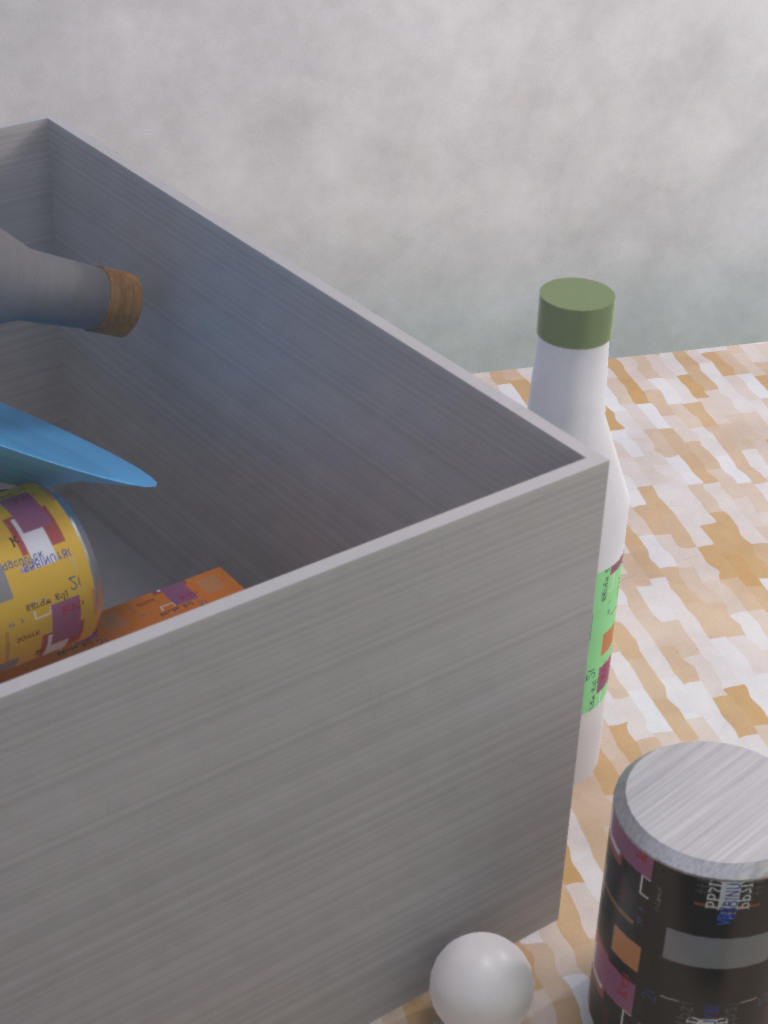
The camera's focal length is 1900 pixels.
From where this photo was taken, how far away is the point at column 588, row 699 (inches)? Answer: 32.7 inches
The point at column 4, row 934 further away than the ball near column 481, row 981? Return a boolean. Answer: False
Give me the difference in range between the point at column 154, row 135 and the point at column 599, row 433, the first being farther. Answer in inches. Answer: 14.2 inches
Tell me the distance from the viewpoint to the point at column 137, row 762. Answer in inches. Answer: 23.1 inches
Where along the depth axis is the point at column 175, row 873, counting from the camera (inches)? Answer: 24.5 inches
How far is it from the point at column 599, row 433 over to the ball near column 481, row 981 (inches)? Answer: 8.8 inches
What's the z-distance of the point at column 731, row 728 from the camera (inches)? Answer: 35.1 inches
